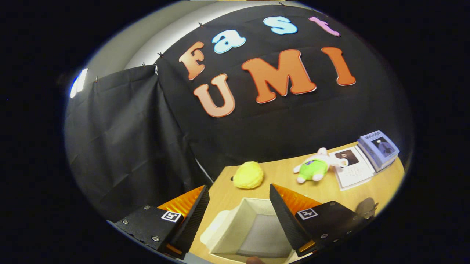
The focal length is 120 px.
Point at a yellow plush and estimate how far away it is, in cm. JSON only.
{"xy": [248, 175], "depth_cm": 51.5}
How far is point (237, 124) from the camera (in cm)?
79.3
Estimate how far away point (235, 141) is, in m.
0.860
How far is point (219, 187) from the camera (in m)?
0.632
